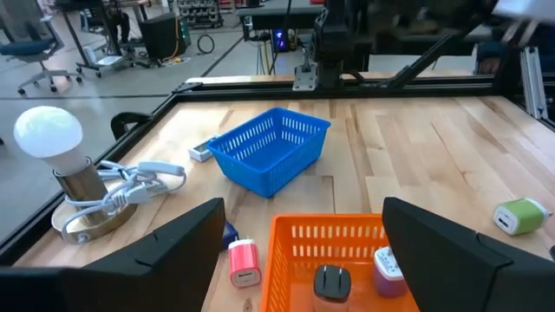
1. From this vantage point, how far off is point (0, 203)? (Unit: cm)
184.0 centimeters
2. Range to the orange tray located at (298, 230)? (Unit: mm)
267 millimeters
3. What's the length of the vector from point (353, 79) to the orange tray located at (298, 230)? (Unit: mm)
502 millimeters
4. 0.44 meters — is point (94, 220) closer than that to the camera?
Yes
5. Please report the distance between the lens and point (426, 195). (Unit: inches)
14.1 inches
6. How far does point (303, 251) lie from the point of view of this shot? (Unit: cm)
28.0 centimeters
